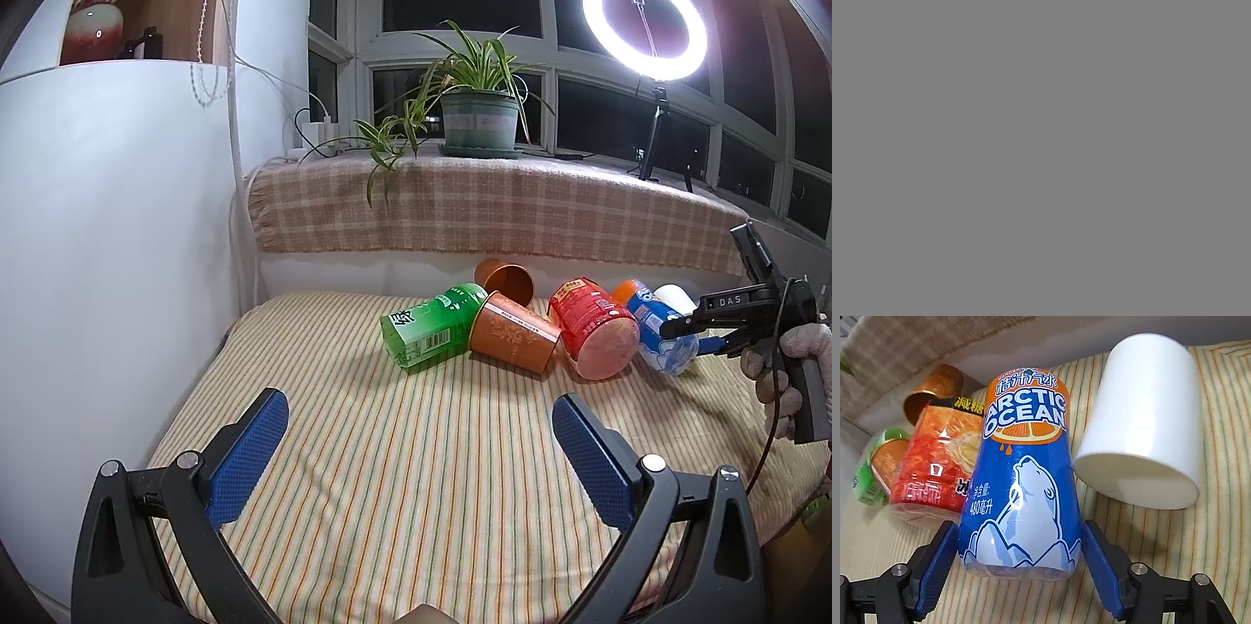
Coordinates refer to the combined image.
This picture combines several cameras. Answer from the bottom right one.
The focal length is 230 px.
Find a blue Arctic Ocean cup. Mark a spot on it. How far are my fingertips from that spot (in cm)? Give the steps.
Where the fingertips would meet: pixel (1021, 527), depth ≈ 12.9 cm
Blue Arctic Ocean cup: pixel (1024, 474), depth ≈ 10.5 cm
Ahead = object depth - fingertip depth = 10.5 - 12.9 = -2.4 cm
Right of the fingertips ≈ 0.1 cm
Down from the fingertips ≈ -3.2 cm
Straight-line distance = √(ahead² + right² + down²) = √((-2.4)² + 0.1² + (-3.2)²) = 4.0 cm
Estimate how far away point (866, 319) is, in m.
0.204
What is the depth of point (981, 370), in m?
0.286
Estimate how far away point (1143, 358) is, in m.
0.101
